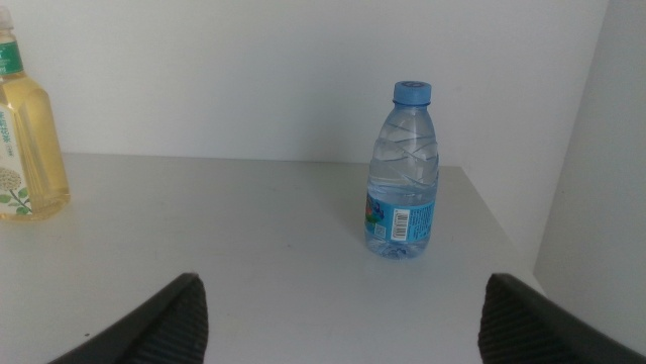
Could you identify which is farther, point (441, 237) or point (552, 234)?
point (552, 234)

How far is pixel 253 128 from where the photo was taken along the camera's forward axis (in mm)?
640

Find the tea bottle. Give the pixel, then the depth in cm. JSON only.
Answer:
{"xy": [25, 143], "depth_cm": 44.8}

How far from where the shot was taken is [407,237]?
431 mm

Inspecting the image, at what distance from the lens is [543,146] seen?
65.5 centimetres

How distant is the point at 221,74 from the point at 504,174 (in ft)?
1.403

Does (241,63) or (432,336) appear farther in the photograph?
(241,63)

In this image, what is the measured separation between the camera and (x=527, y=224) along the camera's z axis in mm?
717

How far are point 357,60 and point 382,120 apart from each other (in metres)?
0.092

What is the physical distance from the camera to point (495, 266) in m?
0.451

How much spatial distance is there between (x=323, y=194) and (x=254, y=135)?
0.143 m

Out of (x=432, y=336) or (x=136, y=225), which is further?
(x=136, y=225)

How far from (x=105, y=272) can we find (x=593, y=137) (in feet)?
1.931

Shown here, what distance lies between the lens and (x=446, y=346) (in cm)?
35.0

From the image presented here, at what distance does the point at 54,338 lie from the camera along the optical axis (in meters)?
0.338

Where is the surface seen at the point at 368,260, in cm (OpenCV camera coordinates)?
(4.5, 7.8, 45.2)

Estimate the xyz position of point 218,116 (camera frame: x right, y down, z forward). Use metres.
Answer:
(-0.144, -0.089, 0.630)

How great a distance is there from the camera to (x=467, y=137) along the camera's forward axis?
648mm
